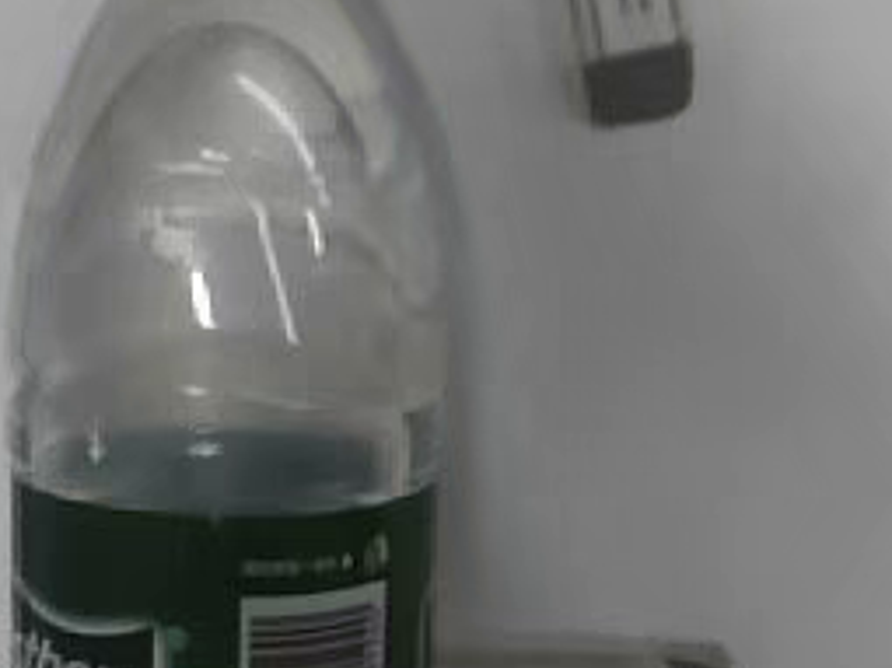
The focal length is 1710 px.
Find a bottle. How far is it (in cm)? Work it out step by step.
Position in the image: (232, 246)
Edge pixels: (12, 421), (439, 421)
Size in pixels = 439 - 12 = 427 px
Real size ≈ 5.8 cm
Distance from the camera = focal length × real size / size in pixels = 1710 × 5.8 / 427 = 23.2 cm
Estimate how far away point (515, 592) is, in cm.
27.5
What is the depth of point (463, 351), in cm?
26.9
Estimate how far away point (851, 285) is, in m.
0.269
